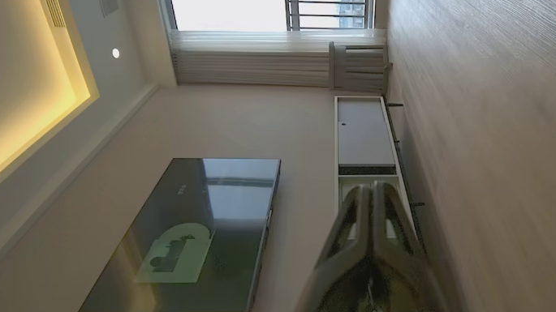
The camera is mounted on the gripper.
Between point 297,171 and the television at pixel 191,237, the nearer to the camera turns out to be the television at pixel 191,237.
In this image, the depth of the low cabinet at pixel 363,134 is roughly 2.35m.
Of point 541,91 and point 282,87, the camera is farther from point 282,87.
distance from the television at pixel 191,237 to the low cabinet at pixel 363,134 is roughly 1.09m
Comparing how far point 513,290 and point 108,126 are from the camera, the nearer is point 513,290.
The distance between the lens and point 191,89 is 3.99m.
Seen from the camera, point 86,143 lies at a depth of 3.41m.
